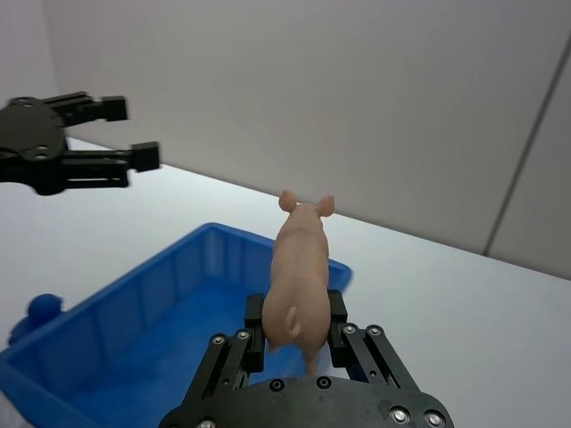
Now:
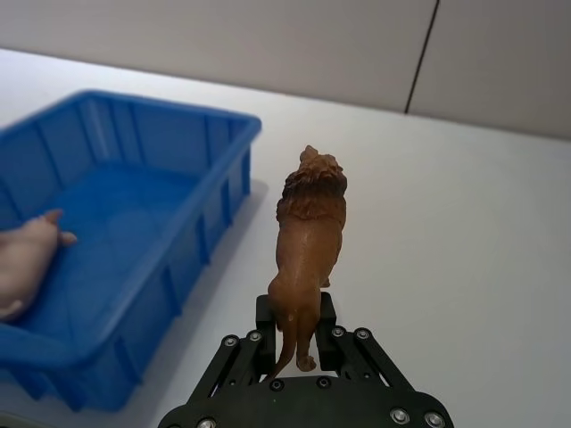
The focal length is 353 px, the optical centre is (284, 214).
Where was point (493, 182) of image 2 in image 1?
out of view
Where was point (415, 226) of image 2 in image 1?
[491, 393]
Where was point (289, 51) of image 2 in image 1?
[375, 187]
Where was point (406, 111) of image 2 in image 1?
[485, 253]
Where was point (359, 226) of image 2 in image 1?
[433, 384]
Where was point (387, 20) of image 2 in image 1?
[470, 175]
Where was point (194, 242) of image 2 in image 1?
hidden
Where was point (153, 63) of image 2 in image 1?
[254, 180]
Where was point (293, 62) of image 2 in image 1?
[377, 197]
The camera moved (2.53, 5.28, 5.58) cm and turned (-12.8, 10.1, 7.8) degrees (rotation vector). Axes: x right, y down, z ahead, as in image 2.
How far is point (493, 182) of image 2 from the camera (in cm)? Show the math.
Match in image 1: out of view, so can't triangulate
Estimated depth ≈ 38.3 cm
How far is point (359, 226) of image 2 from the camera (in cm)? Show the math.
Match in image 1: (433, 384)
Lens distortion: small
Without the rotation = (433, 384) rotated by (12.8, -10.1, -7.8) degrees = (370, 274)
Parallax in y = 274 - 226 = 48 px
Pixels from centre = 274 - 214 = 60 px
Depth = (focal length × move down - pixels from centre × move ahead) / parallax = (353 × 5.28 - 60 × 5.58) / 48 = (1863.84 - 334.8) / 48 = 1529.04 / 48 = 31.9 cm
